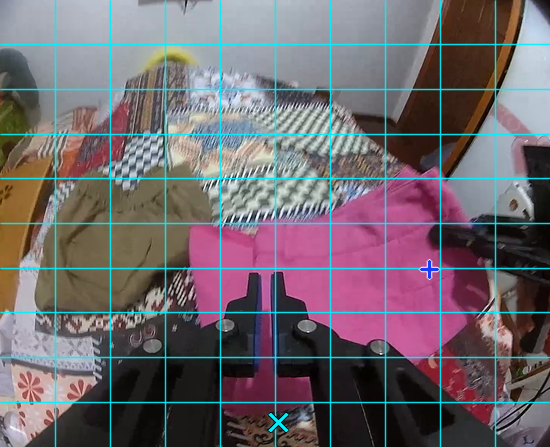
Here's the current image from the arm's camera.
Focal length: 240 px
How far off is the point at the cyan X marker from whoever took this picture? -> roughly 140 millimeters
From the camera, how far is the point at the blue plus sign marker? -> roughly 171 millimeters
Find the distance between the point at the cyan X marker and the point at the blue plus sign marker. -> roughly 181 millimeters
